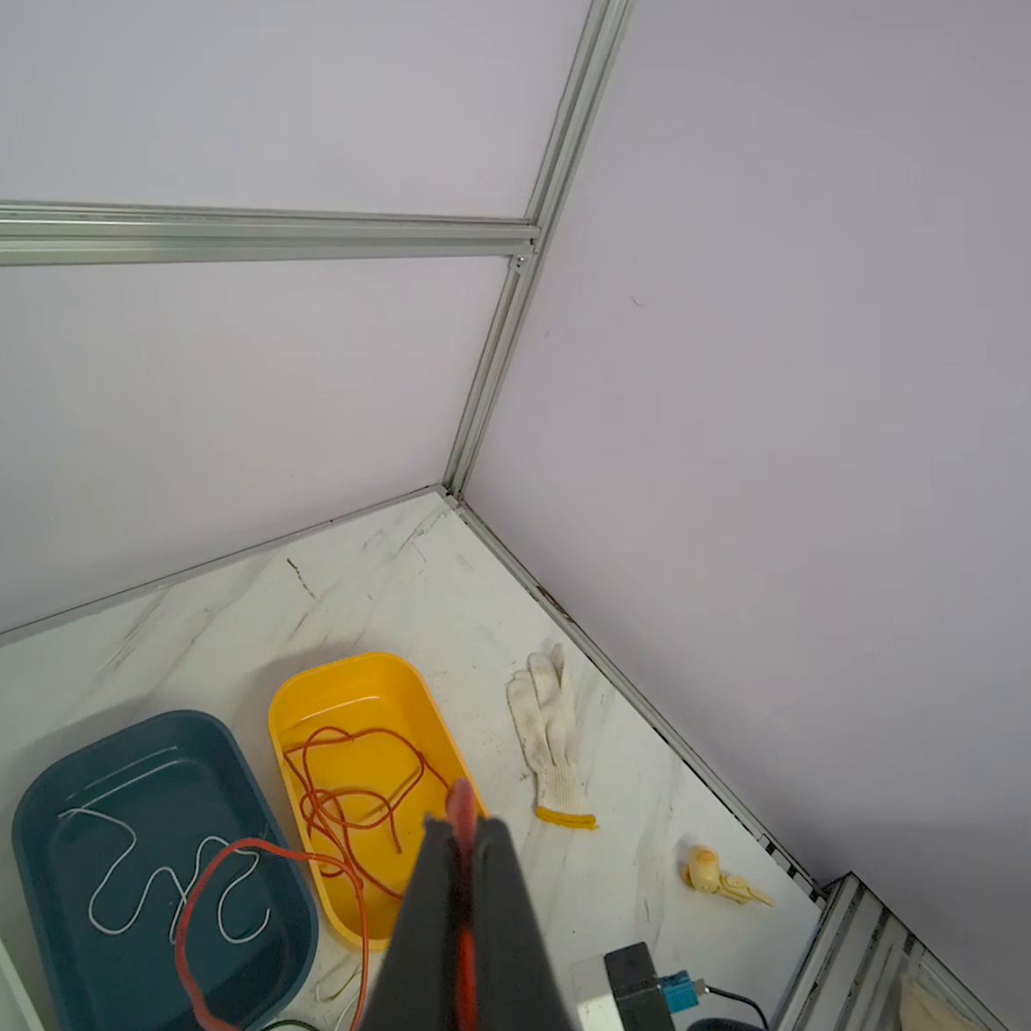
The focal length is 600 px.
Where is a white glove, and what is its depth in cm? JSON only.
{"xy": [540, 687], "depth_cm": 73.7}
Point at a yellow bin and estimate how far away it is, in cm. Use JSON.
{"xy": [370, 690], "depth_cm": 66.2}
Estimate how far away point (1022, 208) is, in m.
0.454
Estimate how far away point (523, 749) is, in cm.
68.6
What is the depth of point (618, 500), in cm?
80.0
